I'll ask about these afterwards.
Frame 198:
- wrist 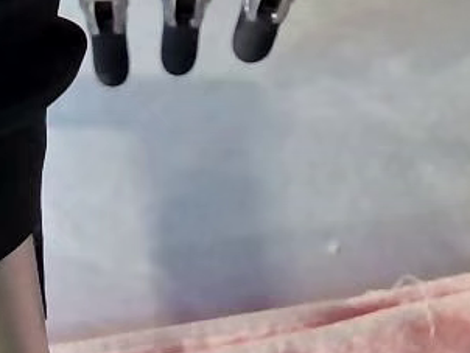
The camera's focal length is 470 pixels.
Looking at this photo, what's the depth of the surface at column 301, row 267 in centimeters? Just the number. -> 30.8
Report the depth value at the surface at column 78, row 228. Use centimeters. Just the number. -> 29.4
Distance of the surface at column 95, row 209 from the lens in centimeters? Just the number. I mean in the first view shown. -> 29.2
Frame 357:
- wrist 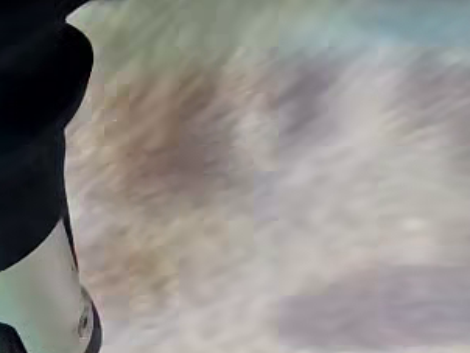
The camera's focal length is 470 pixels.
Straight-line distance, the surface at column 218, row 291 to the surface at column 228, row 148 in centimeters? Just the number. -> 5.0
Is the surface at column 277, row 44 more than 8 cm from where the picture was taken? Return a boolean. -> true
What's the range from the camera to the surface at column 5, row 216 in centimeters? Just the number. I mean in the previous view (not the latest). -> 7.2
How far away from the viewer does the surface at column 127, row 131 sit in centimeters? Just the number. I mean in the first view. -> 28.3
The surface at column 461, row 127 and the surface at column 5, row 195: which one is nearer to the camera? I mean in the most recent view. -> surface at column 5, row 195
